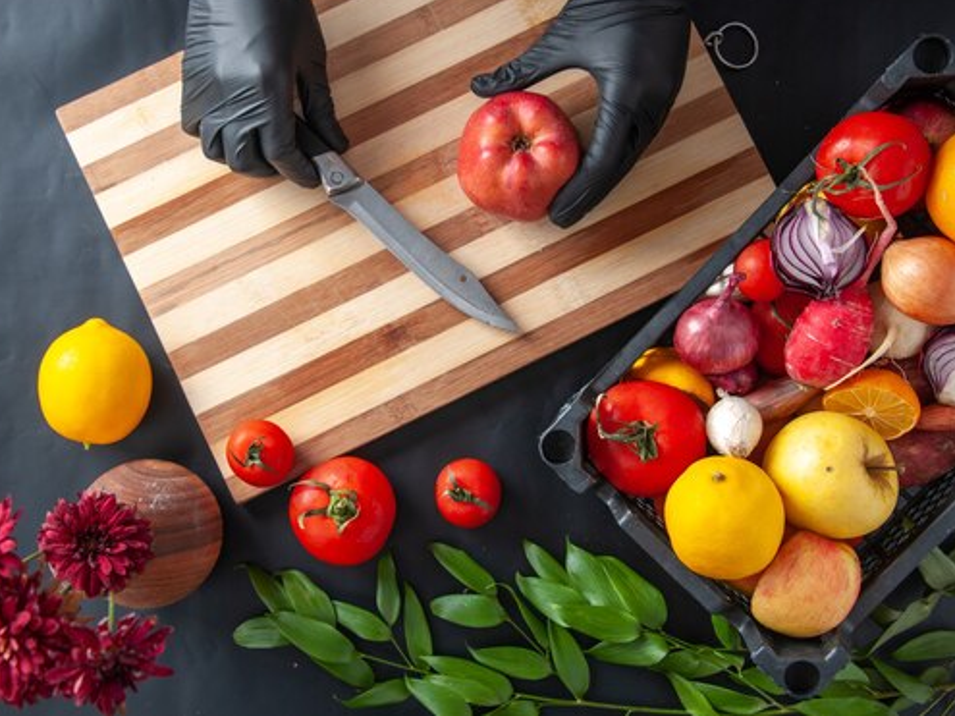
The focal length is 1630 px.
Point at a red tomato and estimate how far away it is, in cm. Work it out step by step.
Location: (645, 437)
Edge pixels: (589, 452), (701, 417)
Size in pixels = sqrt((701 - 589)^2 + (452 - 417)^2) = 117 px
True size ≈ 6.7 cm
Depth = focal length * true size / size in pixels = 1630 * 6.7 / 117 = 93.3 cm
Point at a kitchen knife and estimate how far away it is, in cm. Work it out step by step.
Location: (402, 234)
Edge pixels: (298, 134), (516, 332)
Size in pixels = sqrt((516 - 298)^2 + (332 - 134)^2) = 294 px
True size ≈ 19.1 cm
Depth = focal length * true size / size in pixels = 1630 * 19.1 / 294 = 105.9 cm
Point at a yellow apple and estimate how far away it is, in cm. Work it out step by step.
Location: (832, 473)
Edge pixels: (780, 431), (886, 518)
Size in pixels = sqrt((886 - 780)^2 + (518 - 431)^2) = 137 px
True size ≈ 7.5 cm
Depth = focal length * true size / size in pixels = 1630 * 7.5 / 137 = 89.2 cm
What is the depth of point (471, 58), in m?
1.087
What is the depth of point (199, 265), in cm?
108.2
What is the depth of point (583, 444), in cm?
96.1
